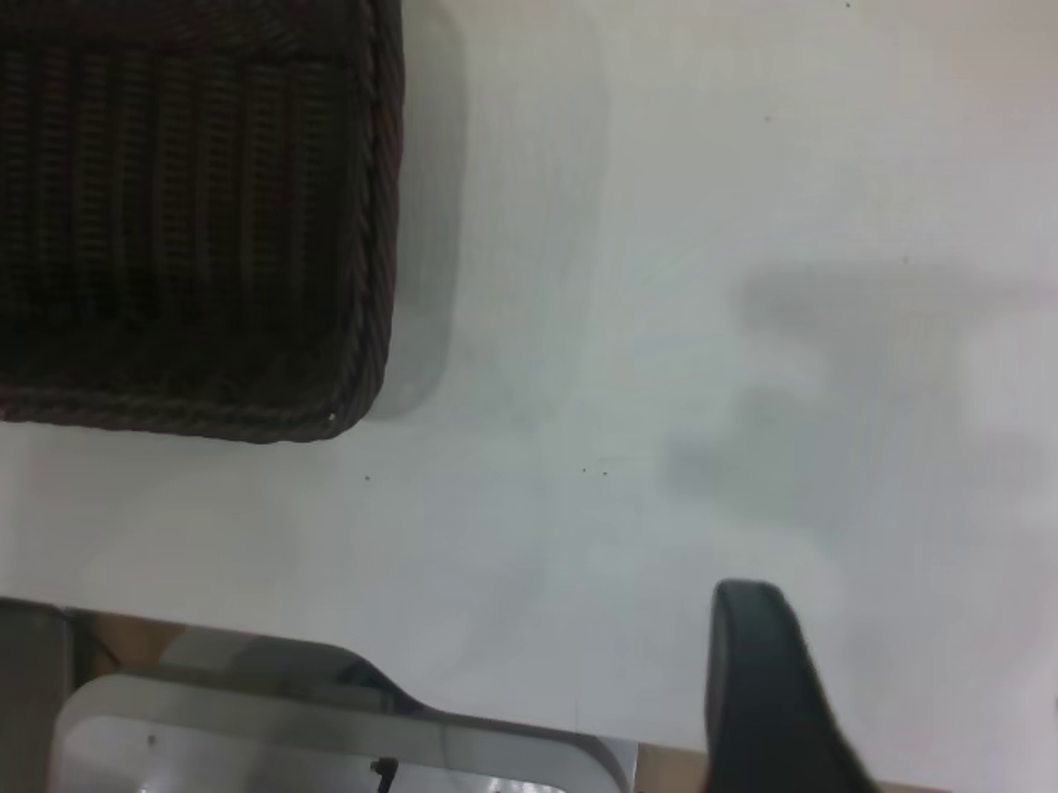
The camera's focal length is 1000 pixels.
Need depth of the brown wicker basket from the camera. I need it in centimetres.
47.8
